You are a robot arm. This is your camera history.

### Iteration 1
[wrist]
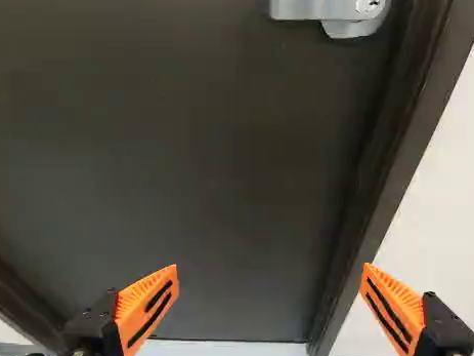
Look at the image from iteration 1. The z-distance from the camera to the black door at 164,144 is 17.6 inches.

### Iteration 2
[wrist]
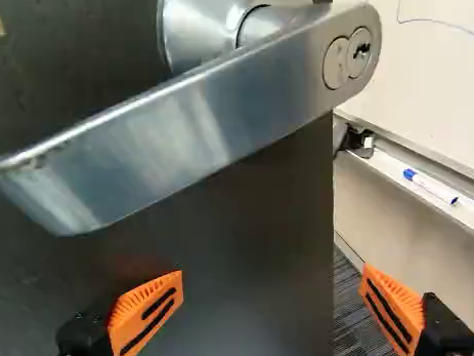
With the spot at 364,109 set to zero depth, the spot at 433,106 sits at -7.0 inches.
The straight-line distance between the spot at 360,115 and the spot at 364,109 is 0.8 inches.
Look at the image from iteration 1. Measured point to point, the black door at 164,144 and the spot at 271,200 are 8.7 inches apart.

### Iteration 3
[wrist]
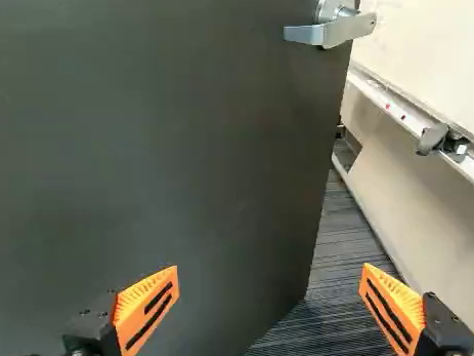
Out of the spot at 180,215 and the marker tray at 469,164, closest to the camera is the spot at 180,215.

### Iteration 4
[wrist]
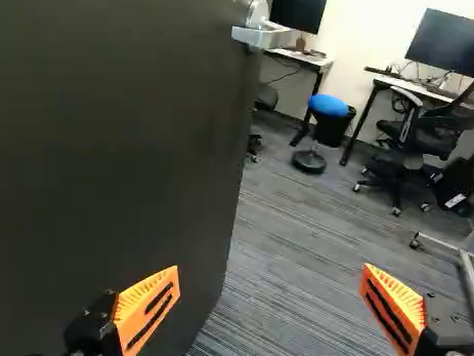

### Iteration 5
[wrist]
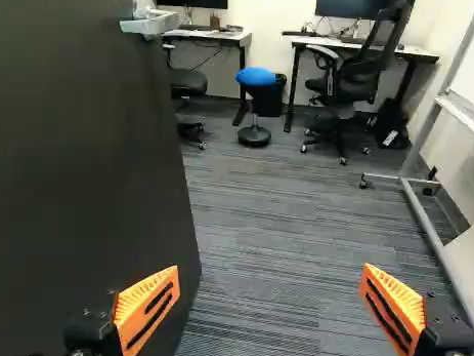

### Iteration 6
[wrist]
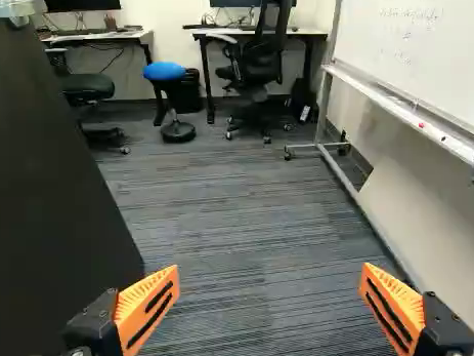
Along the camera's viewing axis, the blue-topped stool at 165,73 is 81.2 inches out.
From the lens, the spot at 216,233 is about 53.8 inches away.
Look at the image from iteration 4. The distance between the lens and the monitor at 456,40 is 71.4 inches.
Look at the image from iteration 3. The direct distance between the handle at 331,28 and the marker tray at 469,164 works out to 23.4 inches.
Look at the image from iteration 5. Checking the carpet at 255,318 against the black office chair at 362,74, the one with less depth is the carpet.
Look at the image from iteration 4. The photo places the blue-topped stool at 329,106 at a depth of 71.4 inches.
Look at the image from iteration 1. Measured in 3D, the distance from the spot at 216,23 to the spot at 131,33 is 4.5 inches.
